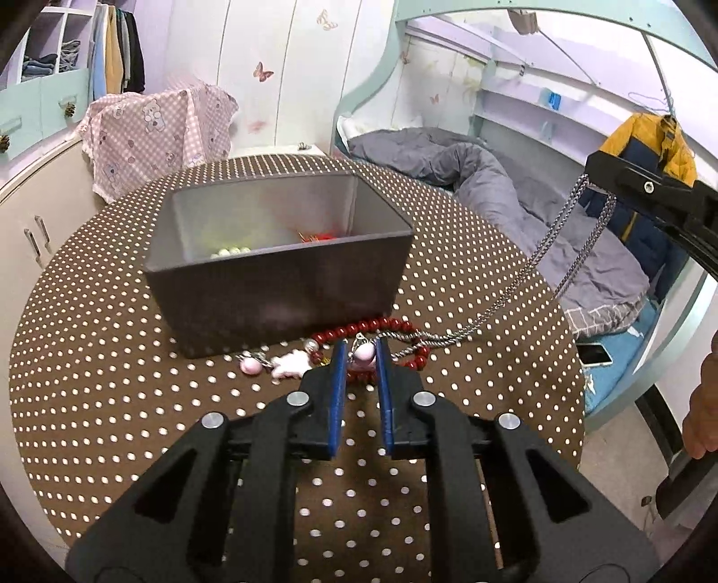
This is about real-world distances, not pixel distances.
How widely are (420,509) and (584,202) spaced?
154.7cm

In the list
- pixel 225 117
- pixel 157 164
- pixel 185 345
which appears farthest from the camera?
pixel 225 117

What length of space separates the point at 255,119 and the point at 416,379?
1.773 meters

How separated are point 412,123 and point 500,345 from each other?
1971 mm

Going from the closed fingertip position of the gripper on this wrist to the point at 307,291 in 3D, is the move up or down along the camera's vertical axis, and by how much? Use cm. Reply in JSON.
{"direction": "up", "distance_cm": 2.8}

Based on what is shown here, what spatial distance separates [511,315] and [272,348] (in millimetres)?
187

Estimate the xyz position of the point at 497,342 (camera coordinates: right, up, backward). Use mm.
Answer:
(101, -48, -183)

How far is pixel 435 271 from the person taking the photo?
0.785ft

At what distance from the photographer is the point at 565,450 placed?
11.4 cm

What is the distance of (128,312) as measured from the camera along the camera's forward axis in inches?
5.75

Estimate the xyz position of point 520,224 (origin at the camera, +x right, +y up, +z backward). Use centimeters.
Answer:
(50.6, 16.9, -76.2)

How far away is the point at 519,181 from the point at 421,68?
3.600ft

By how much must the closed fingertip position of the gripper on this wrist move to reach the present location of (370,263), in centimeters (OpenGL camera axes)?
(0.5, 4.2, -1.5)

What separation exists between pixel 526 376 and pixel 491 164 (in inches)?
39.04

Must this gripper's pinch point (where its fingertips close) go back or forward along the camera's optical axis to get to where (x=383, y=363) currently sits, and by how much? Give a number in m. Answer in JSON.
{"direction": "back", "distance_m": 0.032}

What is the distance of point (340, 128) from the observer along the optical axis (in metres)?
1.541

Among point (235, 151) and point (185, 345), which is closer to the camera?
point (185, 345)

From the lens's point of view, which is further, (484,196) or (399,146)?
(399,146)

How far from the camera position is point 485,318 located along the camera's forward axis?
193 millimetres

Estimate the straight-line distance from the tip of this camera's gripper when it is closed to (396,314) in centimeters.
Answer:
6.7

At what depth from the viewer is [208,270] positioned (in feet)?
0.356

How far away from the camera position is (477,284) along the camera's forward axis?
23.3 centimetres

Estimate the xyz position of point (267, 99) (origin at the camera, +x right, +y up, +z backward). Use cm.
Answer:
(-56.0, 106.7, -134.6)

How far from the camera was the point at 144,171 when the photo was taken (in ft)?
2.460

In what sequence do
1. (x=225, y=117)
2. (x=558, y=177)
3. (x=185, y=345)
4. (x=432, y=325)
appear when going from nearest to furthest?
(x=185, y=345)
(x=432, y=325)
(x=225, y=117)
(x=558, y=177)

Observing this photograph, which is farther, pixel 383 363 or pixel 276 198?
pixel 276 198

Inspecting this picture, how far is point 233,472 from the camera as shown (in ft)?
0.186
